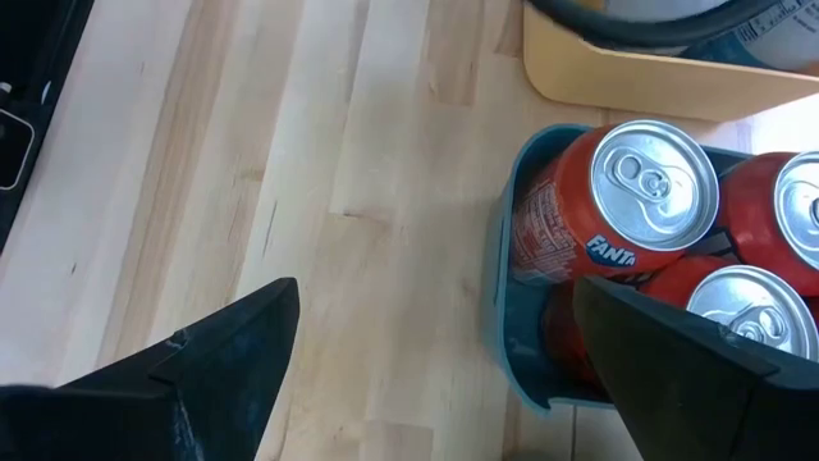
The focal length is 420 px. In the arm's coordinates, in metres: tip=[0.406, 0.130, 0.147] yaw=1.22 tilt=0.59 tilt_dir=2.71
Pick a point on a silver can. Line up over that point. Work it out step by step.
Silver can: at (744, 299)
Where the gripper would land: (411, 315)
Gap right in the image ≈ 0.119 m
Gap up in the image ≈ 0.003 m
Image right, in the arm's axes = (cos(yaw), sin(yaw)) = (cos(1.22), sin(1.22)) = (0.344, 0.939)
Image up, in the arm's axes = (-sin(yaw), cos(yaw)) = (-0.939, 0.344)
Move = gap right × image right + gap up × image up = 0.119 × (0.344, 0.939) + 0.003 × (-0.939, 0.344) = (0.038, 0.113) m
Target = tip + move = (0.406, 0.130) + (0.038, 0.113) = (0.444, 0.243) m
Distance to move = √(0.038² + 0.113²) = 0.119 m
Already lined up (within 0.02 m)? 0.119 ≥ 0.02, so no
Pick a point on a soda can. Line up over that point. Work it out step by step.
Soda can: at (616, 209)
Where the gripper would land: (411, 315)
Gap right in the image ≈ 0.072 m
Gap up in the image ≈ 0.037 m
Image right, in the arm's axes = (cos(yaw), sin(yaw)) = (cos(1.22), sin(1.22)) = (0.344, 0.939)
Image up, in the arm's axes = (-sin(yaw), cos(yaw)) = (-0.939, 0.344)
Move = gap right × image right + gap up × image up = 0.072 × (0.344, 0.939) + 0.037 × (-0.939, 0.344) = (-0.010, 0.080) m
Target = tip + move = (0.406, 0.130) + (-0.010, 0.080) = (0.396, 0.210) m
Distance to move = √((-0.010)² + 0.080²) = 0.081 m
Already lined up (within 0.02 m)? 0.081 ≥ 0.02, so no
